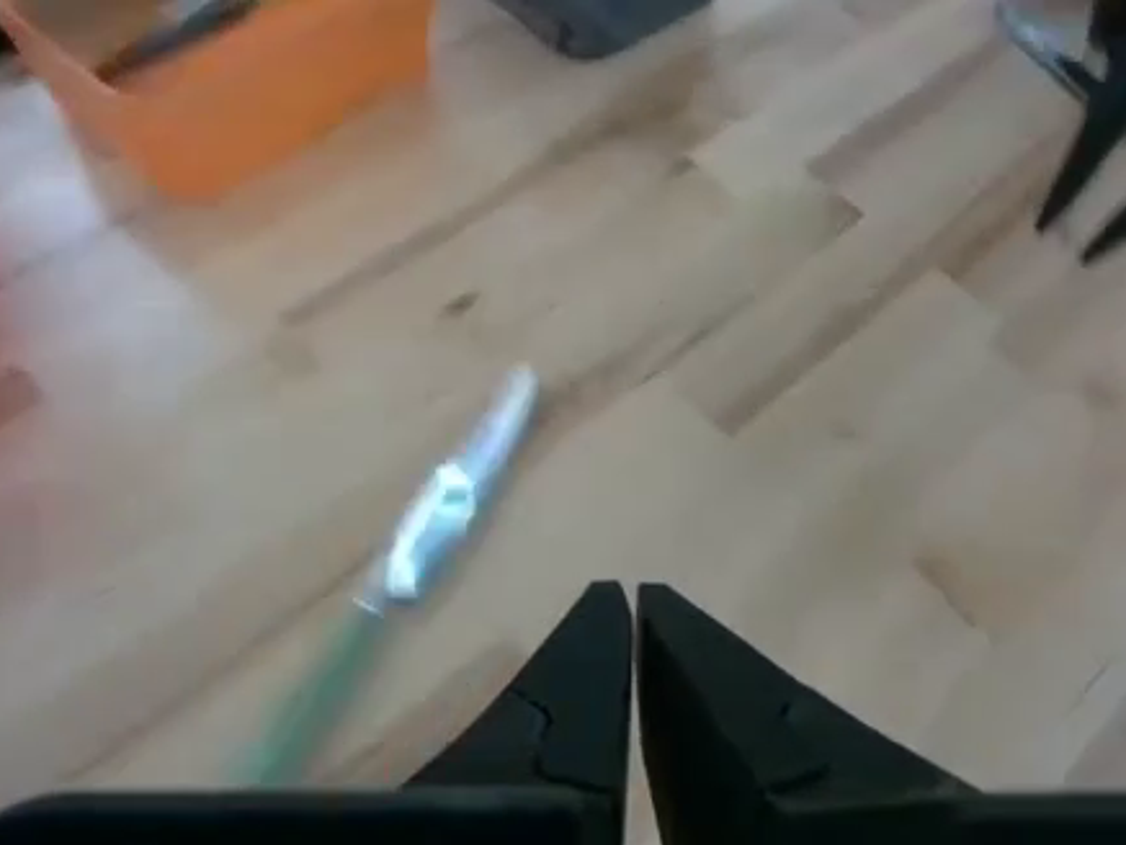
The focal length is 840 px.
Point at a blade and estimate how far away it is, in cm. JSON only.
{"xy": [454, 498], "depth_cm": 33.3}
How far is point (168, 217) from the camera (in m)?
0.390
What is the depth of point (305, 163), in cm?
41.3
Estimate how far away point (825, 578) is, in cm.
33.4
